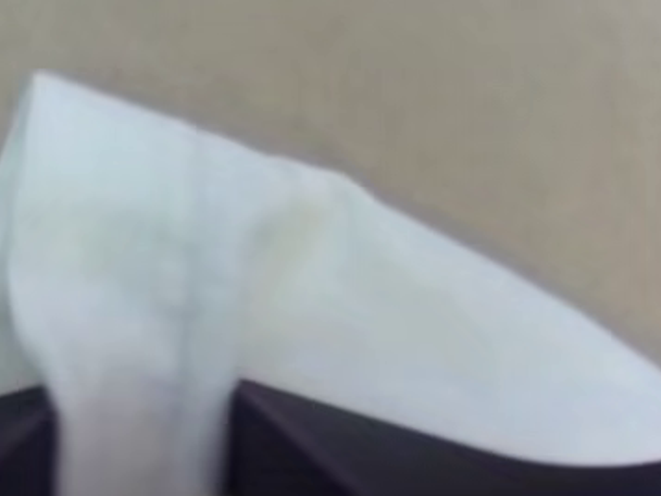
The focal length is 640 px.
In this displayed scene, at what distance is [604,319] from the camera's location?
0.157 m

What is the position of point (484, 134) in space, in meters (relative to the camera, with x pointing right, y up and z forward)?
(0.038, 0.026, 0.149)

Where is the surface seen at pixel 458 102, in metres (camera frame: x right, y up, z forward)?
(0.031, 0.034, 0.148)

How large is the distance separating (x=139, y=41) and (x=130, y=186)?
0.118ft

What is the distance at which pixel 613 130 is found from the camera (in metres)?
0.163

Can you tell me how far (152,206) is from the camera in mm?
111

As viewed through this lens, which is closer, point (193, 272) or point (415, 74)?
point (193, 272)

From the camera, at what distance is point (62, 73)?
0.394 feet

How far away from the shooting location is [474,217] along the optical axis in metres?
0.146

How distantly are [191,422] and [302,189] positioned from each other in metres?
0.052

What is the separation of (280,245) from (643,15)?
141 mm

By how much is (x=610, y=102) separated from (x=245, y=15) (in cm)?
10.3

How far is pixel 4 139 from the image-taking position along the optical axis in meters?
0.115

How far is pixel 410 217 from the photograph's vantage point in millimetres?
141

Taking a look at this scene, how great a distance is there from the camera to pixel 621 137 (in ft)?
0.539

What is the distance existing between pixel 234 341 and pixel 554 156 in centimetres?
9.5

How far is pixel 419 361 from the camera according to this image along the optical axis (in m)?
0.131

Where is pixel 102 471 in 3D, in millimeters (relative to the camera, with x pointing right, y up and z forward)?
(-35, -36, 94)

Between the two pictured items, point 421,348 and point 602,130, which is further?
point 602,130

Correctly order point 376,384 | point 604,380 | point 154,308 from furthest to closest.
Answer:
point 604,380 → point 376,384 → point 154,308

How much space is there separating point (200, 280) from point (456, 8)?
9.5 cm

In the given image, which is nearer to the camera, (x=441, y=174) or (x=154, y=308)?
(x=154, y=308)

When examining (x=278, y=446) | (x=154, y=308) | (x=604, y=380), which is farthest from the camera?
(x=604, y=380)
